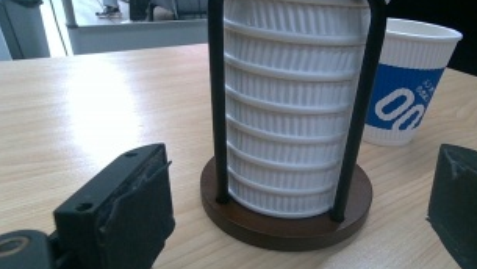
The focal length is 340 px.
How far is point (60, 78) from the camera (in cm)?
36.6
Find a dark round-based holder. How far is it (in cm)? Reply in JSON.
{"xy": [313, 233], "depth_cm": 17.6}
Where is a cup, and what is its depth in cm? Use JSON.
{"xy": [419, 43], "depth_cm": 23.5}
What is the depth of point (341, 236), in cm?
18.3
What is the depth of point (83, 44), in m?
1.598
